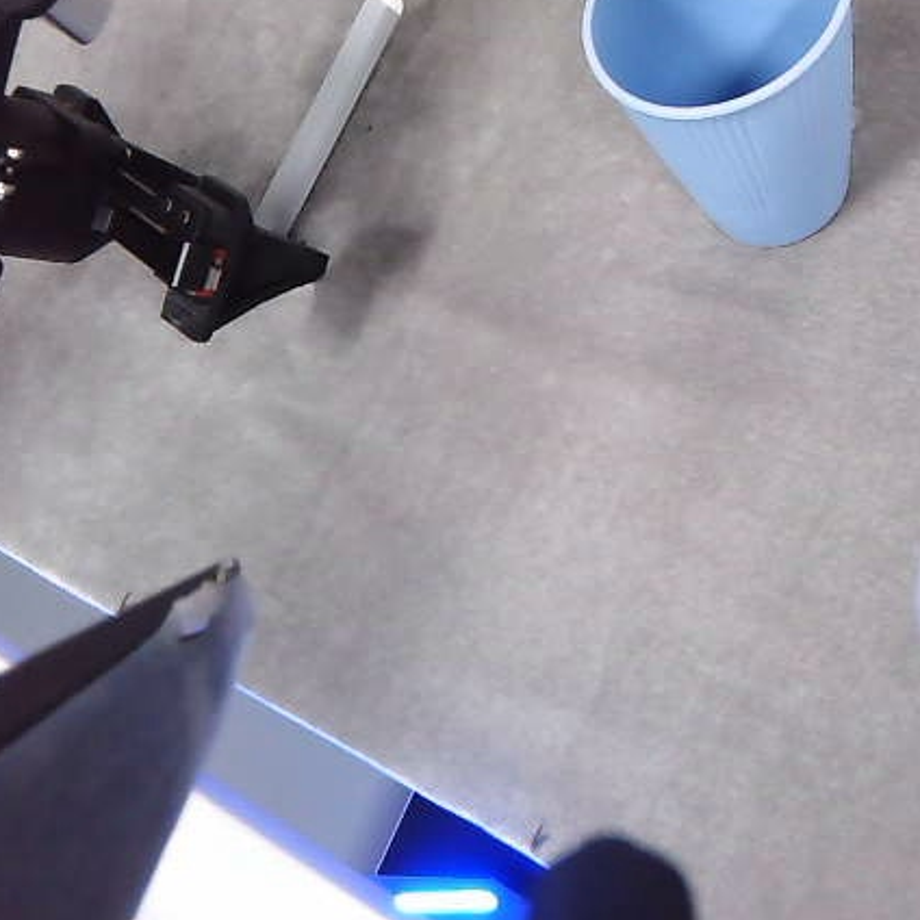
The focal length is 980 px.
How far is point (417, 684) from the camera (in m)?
0.375
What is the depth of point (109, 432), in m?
0.472
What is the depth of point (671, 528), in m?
0.361
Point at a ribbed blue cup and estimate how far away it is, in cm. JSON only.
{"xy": [719, 9], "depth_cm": 34.6}
